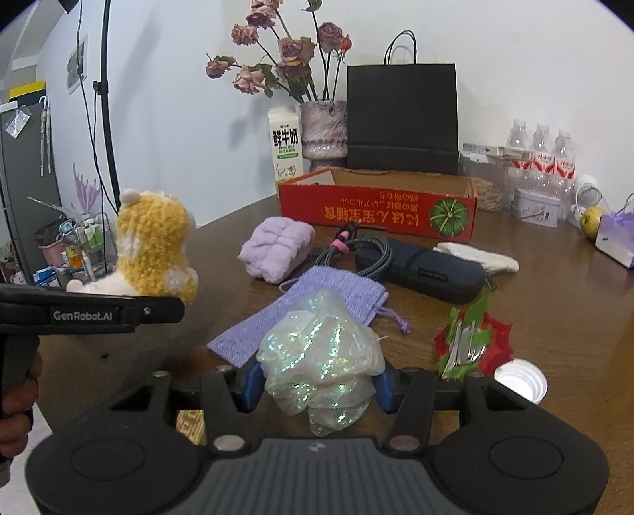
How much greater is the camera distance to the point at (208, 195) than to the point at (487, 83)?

The point at (208, 195) is 52 cm farther back.

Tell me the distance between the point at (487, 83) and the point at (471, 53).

It comes to 9 cm.

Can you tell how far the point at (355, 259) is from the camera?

I'd say 33 cm.

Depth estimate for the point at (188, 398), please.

About 8 cm from the camera.

